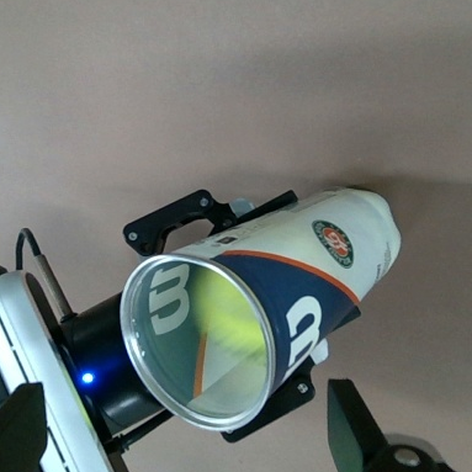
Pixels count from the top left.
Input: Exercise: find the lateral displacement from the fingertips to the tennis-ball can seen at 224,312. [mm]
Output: Roughly 14 mm to the right.
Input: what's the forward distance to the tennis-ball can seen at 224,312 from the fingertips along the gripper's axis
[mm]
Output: Roughly 62 mm ahead of the tips.
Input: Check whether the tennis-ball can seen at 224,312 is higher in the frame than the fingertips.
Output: Yes.
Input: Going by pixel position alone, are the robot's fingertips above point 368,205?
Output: No.
